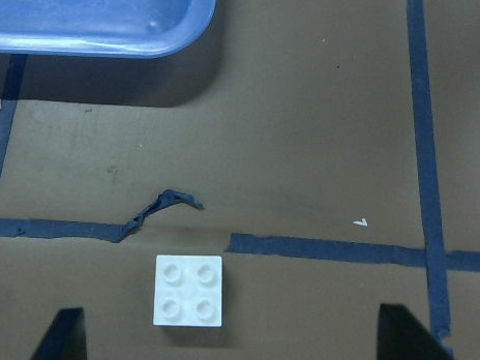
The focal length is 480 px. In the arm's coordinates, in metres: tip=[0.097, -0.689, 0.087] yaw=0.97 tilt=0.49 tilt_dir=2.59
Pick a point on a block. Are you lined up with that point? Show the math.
Block: pixel (187, 279)
Where the gripper would land: (223, 323)
Gap right in the image ≈ -0.017 m
Gap up in the image ≈ 0.019 m
Image right, in the arm's axes = (cos(yaw), sin(yaw)) = (cos(0.97), sin(0.97)) = (0.565, 0.825)
Image up, in the arm's axes = (-sin(yaw), cos(yaw)) = (-0.825, 0.565)
Move = gap right × image right + gap up × image up = -0.017 × (0.565, 0.825) + 0.019 × (-0.825, 0.565) = (-0.025, -0.003) m
Goal = tip + move = (0.097, -0.689) + (-0.025, -0.003) = (0.072, -0.692) m
Length of the move = √((-0.025)² + (-0.003)²) = 0.025 m
Lined up (within 0.02 m)? 0.025 ≥ 0.02, so no
